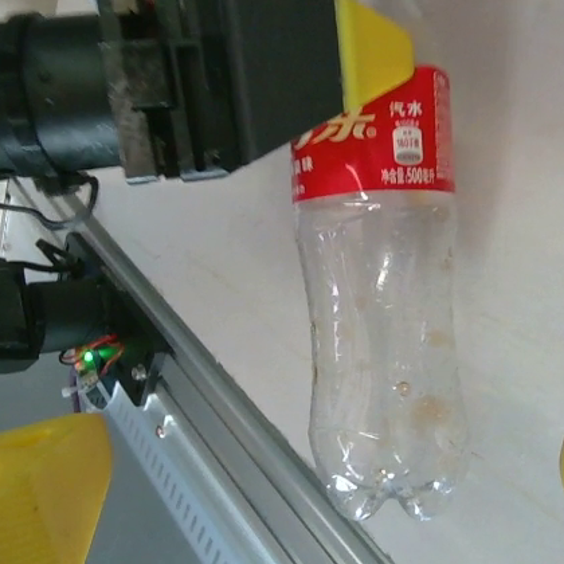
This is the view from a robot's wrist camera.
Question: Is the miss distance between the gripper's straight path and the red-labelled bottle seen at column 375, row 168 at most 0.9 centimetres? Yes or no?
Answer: No

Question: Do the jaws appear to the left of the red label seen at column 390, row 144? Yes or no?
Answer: Yes

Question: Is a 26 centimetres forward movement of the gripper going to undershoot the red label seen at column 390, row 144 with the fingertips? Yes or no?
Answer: No

